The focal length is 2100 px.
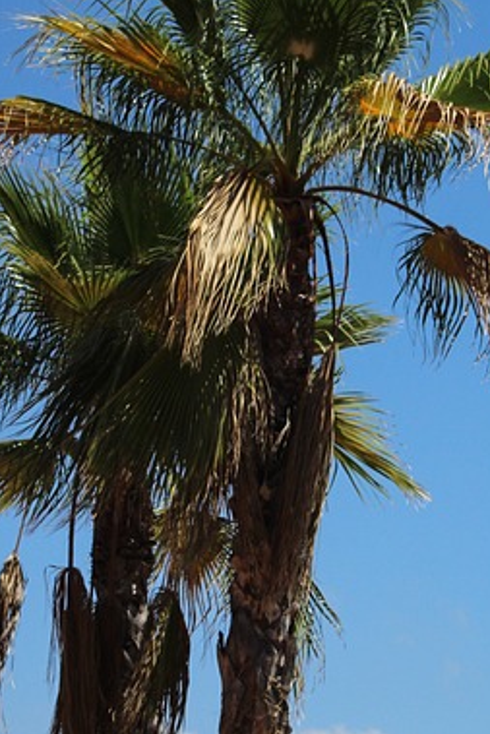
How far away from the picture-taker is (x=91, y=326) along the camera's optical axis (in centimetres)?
1220

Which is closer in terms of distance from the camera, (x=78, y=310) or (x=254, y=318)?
(x=254, y=318)

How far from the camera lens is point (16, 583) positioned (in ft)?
43.0

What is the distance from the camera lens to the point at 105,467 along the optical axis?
1127cm

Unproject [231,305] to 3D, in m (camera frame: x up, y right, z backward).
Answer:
(0.32, -0.07, -10.86)

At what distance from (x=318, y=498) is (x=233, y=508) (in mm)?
510

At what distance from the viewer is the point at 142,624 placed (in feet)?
44.6

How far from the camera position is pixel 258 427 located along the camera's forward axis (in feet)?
37.1

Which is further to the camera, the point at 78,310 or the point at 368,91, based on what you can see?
the point at 78,310

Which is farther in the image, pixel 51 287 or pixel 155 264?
pixel 51 287

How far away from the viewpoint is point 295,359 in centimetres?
1160

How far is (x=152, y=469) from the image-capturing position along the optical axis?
37.0 ft

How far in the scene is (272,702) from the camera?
11.2 metres

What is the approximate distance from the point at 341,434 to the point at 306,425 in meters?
3.35

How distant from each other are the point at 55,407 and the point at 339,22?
9.55 feet

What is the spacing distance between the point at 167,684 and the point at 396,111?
138 inches

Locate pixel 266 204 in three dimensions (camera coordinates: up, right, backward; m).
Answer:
(0.86, 0.11, -11.16)

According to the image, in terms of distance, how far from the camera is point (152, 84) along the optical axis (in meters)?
12.0

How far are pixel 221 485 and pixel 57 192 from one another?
400cm

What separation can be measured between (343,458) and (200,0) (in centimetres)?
405

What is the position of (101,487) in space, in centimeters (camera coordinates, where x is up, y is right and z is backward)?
(-66, -79, -1159)
